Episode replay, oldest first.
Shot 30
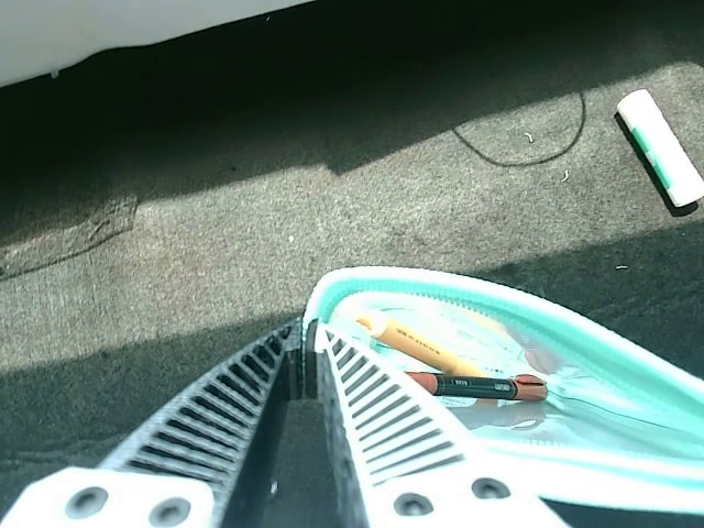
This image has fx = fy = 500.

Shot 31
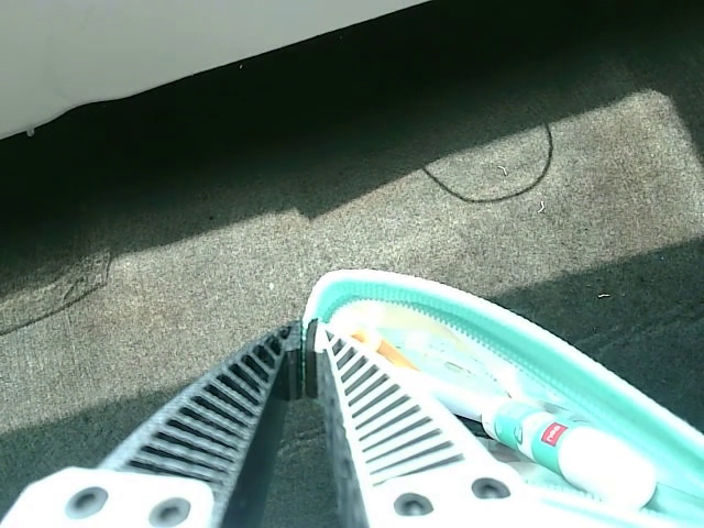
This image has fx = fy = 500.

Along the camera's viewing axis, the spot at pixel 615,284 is 9.3 inches out.
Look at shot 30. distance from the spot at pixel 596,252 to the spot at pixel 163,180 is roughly 8.5 inches
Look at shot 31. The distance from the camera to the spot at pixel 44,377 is 9.5 inches.
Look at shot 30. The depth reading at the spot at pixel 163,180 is 9.6 inches.
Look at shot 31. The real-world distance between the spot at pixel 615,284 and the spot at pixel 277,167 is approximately 6.7 inches.
